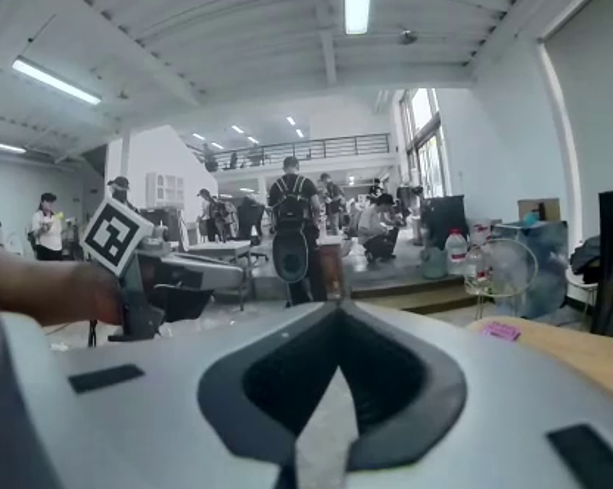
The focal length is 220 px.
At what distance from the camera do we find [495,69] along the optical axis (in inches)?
58.33

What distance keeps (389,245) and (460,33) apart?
9.395 ft

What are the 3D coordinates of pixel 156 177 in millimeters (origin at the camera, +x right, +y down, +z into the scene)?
(-3326, -1299, 4330)

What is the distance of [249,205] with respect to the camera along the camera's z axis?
3572 millimetres

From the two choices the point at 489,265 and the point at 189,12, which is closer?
the point at 189,12

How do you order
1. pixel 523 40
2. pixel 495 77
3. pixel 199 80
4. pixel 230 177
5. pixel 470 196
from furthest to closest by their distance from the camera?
pixel 230 177 > pixel 470 196 > pixel 199 80 > pixel 495 77 > pixel 523 40

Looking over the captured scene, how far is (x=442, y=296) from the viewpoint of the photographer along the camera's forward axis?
6.872ft

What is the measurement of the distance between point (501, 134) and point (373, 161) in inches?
163.69

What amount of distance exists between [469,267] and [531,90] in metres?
1.97

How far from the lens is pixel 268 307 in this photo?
275.5 cm

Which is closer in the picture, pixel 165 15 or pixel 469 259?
pixel 165 15

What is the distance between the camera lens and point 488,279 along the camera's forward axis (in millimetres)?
1836

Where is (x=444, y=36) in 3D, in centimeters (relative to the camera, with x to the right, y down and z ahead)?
(148.1, -222.8, 143.2)

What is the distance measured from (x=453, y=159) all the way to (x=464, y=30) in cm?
227.3

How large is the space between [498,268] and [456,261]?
612 millimetres

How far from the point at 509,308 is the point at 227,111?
405.6 centimetres

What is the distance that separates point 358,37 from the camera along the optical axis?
1.62 meters

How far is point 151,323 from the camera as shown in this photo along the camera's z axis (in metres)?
0.24

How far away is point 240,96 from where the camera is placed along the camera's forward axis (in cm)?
251.9

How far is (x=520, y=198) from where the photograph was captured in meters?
1.74

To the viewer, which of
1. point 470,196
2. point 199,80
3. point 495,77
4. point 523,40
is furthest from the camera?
point 470,196

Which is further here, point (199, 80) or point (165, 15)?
point (199, 80)

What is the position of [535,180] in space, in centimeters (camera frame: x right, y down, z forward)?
(227.9, -50.9, 145.7)
